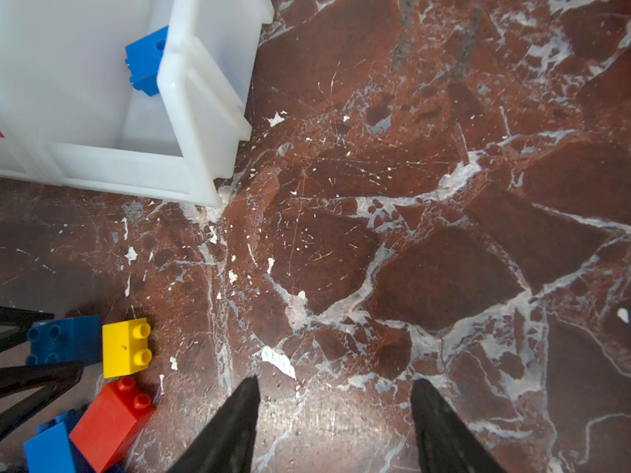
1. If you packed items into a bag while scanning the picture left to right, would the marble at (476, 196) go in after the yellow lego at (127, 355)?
Yes.
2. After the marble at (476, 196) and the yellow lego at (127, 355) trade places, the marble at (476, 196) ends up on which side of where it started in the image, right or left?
Left.
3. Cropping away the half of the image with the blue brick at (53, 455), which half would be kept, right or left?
Right.
